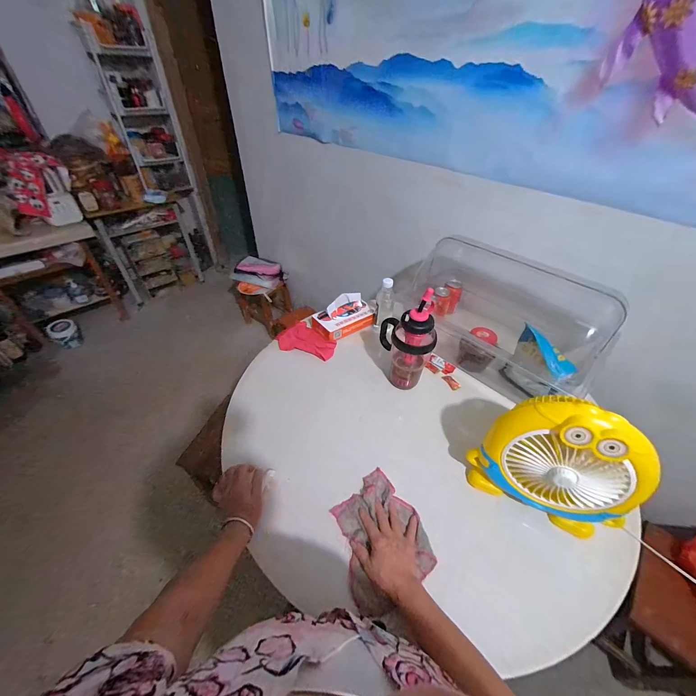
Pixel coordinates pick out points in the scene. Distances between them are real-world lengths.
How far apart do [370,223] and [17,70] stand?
1.893 metres

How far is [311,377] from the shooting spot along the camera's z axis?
0.841 m

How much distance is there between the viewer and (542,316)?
0.912 meters

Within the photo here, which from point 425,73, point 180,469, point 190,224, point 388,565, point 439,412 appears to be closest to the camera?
point 388,565

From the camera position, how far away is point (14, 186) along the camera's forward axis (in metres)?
1.615

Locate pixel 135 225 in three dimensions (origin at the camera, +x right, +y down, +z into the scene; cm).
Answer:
(-141.6, -82.0, 196.6)

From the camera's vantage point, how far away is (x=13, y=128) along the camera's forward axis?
5.313ft

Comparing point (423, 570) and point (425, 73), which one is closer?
point (423, 570)

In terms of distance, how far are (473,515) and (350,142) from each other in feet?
4.173

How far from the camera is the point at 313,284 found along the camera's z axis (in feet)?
6.133

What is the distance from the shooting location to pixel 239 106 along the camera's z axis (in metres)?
1.499

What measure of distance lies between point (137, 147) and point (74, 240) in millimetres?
716

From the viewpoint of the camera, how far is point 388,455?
689 millimetres

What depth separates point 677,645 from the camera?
0.742 meters

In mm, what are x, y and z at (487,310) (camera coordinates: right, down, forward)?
(486, -131, 1026)

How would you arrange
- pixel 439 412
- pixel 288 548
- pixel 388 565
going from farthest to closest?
pixel 439 412
pixel 288 548
pixel 388 565

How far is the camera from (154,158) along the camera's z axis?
77.73 inches

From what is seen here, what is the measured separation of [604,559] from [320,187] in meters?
1.755

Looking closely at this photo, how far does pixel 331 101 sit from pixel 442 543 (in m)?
1.386

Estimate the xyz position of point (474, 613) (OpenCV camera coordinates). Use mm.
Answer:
(210, 441, 490)

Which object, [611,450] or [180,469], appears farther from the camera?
[180,469]

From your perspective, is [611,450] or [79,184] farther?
[79,184]

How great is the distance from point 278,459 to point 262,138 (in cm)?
174.6
